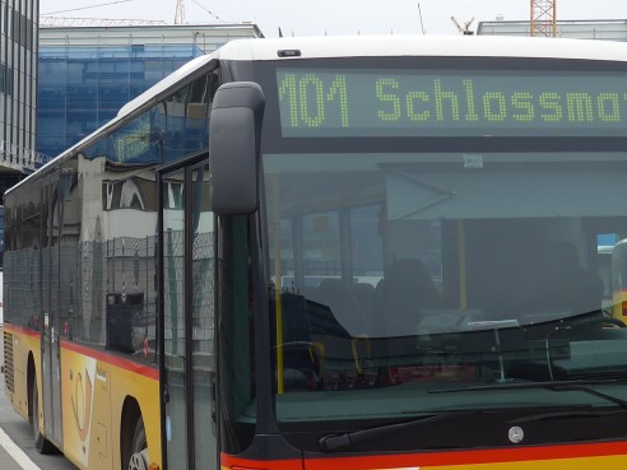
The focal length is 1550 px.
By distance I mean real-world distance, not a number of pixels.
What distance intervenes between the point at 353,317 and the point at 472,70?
141 cm

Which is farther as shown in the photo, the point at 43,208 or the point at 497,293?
the point at 43,208

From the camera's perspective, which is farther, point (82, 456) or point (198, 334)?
point (82, 456)

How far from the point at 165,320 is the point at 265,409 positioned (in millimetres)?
1738

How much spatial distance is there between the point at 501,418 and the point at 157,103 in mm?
2919

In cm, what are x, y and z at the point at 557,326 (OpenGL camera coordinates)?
(113, -42, -722)

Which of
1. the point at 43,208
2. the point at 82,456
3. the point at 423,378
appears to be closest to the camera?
the point at 423,378

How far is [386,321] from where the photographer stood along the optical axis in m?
6.99

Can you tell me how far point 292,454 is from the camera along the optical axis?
683 centimetres

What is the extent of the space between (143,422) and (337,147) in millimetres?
2841

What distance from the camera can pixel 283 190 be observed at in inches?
277

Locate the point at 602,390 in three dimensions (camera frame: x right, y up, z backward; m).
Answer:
(1.34, -0.72, -7.25)

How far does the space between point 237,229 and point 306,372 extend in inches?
28.6

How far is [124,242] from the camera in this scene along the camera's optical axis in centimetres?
980

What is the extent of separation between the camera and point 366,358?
6.99 metres

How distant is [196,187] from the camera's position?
7.81 meters

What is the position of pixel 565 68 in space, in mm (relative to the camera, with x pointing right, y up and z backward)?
(1223, 813, -7581)

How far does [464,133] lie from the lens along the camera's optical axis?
289 inches

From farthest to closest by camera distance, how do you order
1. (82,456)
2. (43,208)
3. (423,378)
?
(43,208), (82,456), (423,378)

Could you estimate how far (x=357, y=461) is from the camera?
22.6 ft

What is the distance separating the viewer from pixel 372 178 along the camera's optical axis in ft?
23.5

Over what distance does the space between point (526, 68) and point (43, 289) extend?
24.7 feet
